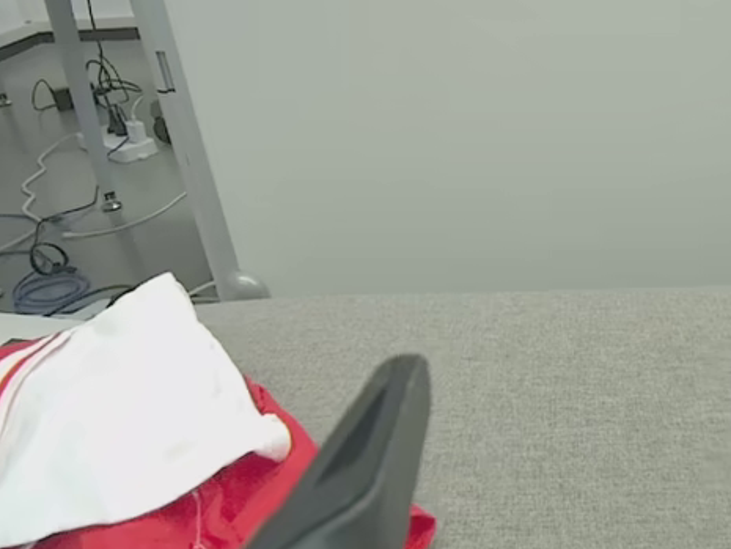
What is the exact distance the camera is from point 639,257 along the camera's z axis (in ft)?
2.21

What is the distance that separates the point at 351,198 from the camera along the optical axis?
72.2 centimetres

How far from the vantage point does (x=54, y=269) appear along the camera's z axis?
145.9 cm

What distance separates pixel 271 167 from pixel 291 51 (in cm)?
10.9

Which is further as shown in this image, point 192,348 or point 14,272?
point 14,272

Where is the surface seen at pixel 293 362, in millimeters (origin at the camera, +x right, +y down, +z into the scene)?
(-37, 47, 424)

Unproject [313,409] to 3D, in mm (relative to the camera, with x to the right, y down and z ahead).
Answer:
(-24, 65, 376)

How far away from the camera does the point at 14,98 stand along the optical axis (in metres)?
2.56

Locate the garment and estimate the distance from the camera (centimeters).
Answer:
[14,527], 27.5 centimeters

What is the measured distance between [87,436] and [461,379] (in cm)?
16.2

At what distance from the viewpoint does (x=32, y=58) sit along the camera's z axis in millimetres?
2891

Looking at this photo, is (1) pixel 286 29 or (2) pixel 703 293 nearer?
(2) pixel 703 293

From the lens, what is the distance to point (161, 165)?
1896 mm

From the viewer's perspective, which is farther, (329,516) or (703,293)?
(703,293)

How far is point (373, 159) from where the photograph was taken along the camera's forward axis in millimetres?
696

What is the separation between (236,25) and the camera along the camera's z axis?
0.67 m

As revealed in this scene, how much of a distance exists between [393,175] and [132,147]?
1.38 m

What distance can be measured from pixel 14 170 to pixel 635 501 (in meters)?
1.97
